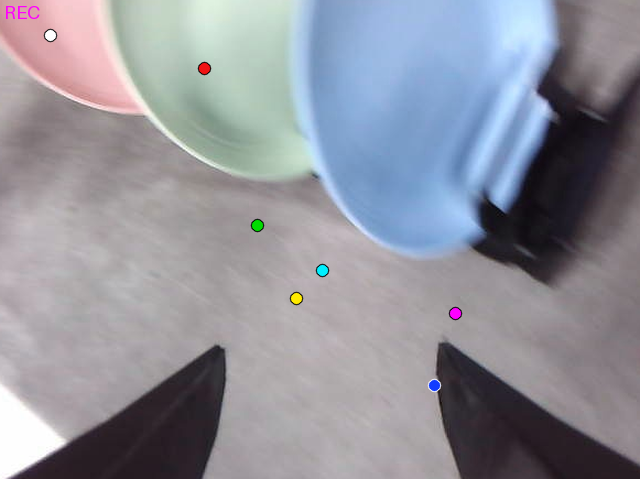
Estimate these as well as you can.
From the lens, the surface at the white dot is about 15.0in away.
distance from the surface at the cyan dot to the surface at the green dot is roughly 2.5in
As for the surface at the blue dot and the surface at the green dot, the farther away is the surface at the green dot.
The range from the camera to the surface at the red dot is 13.2in.
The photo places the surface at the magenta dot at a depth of 12.9in.
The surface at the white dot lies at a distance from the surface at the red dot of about 5.6in.
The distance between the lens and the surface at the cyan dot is 14.1in.
